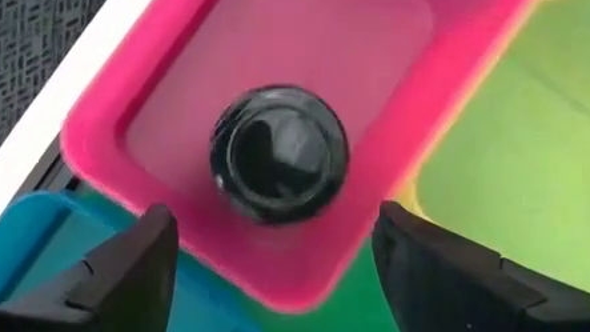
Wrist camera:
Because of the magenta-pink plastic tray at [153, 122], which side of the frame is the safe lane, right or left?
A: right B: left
A
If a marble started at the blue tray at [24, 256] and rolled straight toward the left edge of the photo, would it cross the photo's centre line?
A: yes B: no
B
